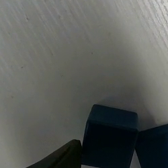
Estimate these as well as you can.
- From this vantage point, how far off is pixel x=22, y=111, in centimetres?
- About 18.3 cm
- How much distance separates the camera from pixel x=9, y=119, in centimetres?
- About 18.6 cm
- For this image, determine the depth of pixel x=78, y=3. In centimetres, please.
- About 16.1 cm
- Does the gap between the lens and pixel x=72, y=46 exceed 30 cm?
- No
